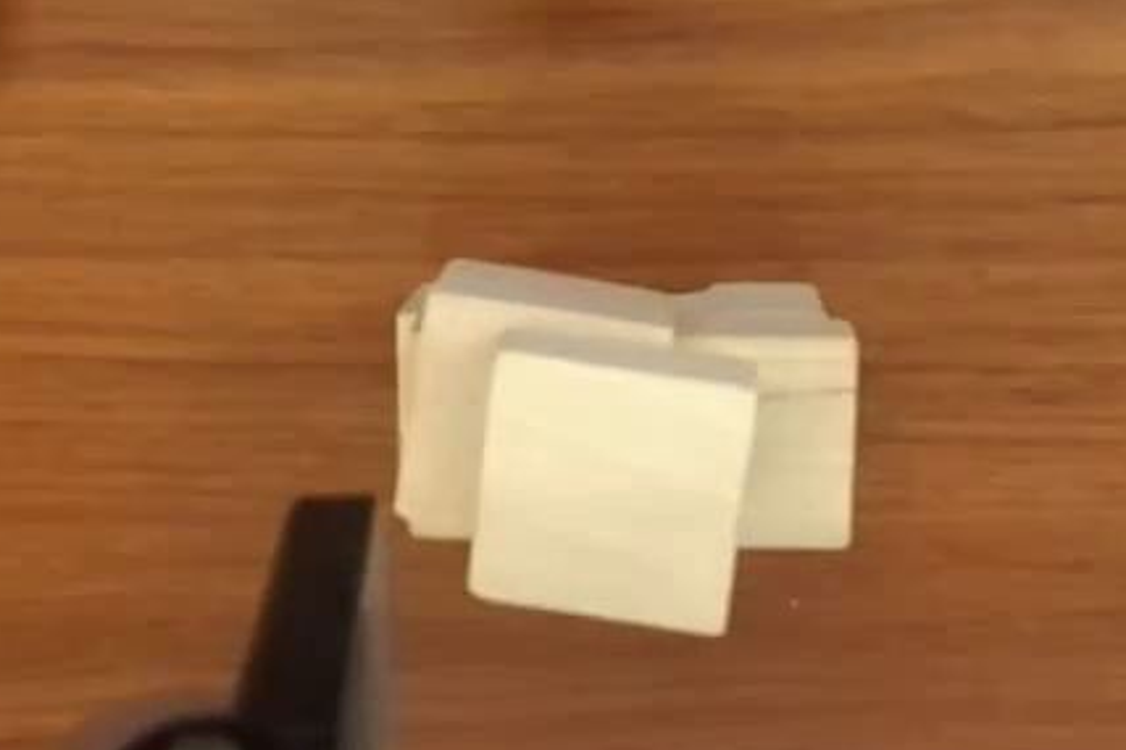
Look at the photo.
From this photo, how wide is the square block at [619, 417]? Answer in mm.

32mm.

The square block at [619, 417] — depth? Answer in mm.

234mm.

